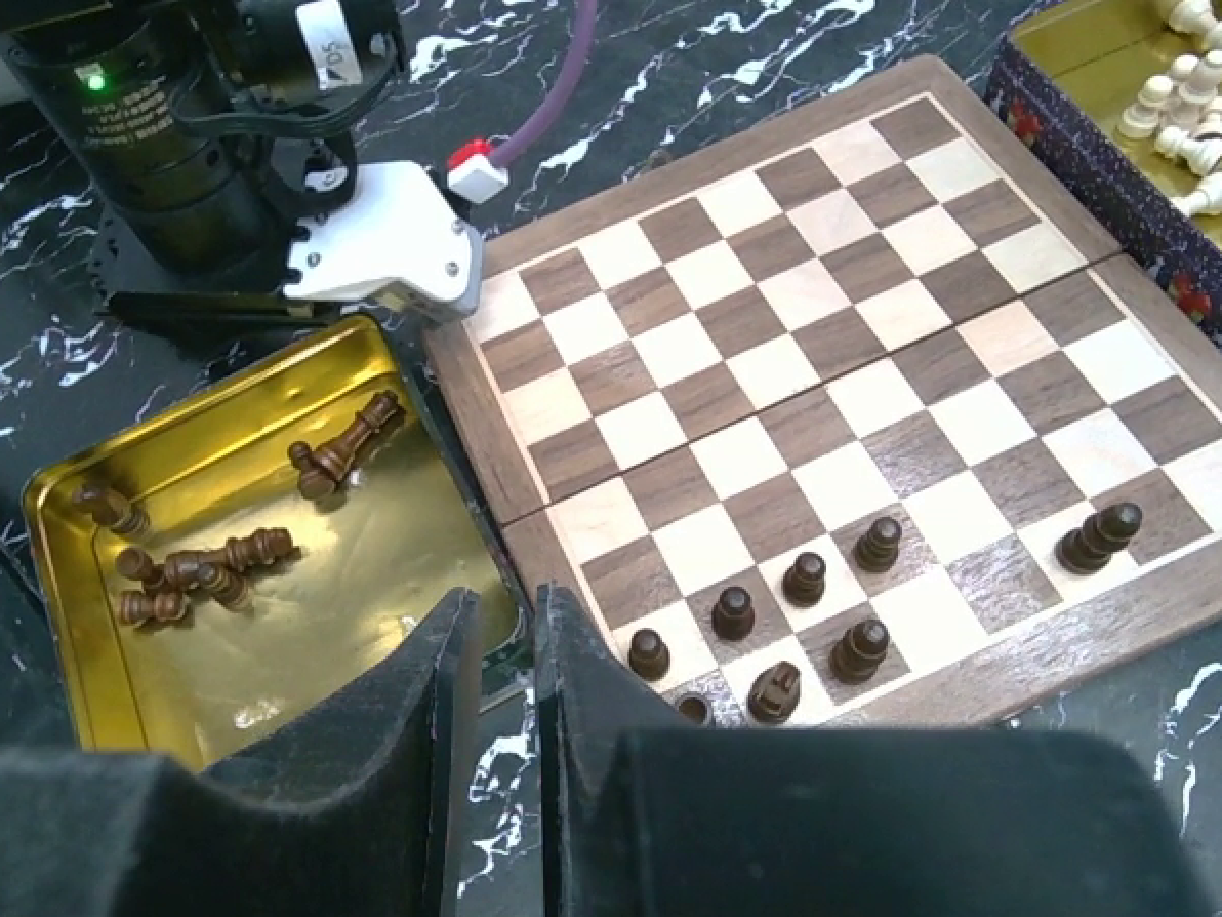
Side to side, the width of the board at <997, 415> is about 11.2 inches.
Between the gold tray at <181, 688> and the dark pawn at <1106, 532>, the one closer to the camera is the dark pawn.
